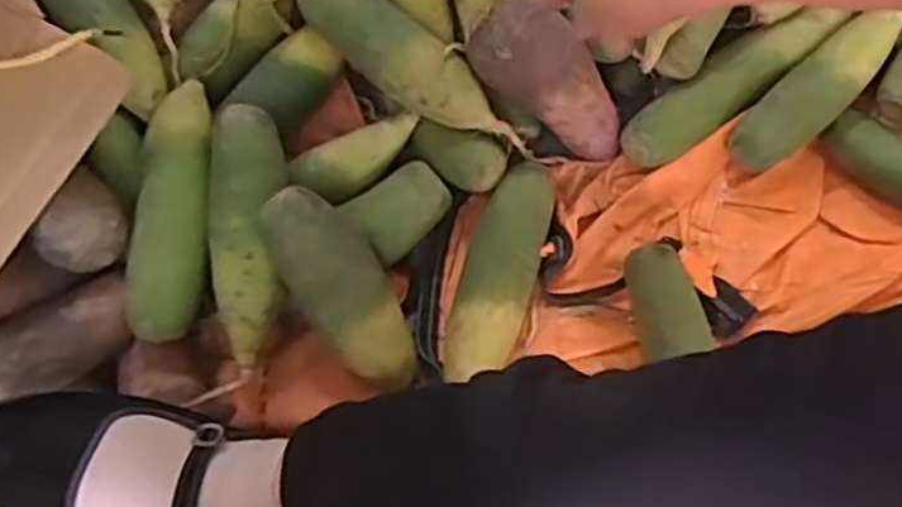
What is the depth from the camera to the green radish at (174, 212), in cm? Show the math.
Edges: (172, 90), (162, 343)
Actual size across the view ≈ 19.6 cm
Size in pixels = √((172 - 162)² + (343 - 90)²) = 253 px
Focal length ≈ 840 px
Distance = focal length × actual size / size in pixels = 840 × 19.6 / 253 = 65.1 cm
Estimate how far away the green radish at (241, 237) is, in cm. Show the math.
Edges: (251, 105), (240, 368)
Actual size across the view ≈ 20.1 cm
Size in pixels = √((251 - 240)² + (368 - 105)²) = 263 px
Distance = focal length × actual size / size in pixels = 840 × 20.1 / 263 = 64.2 cm
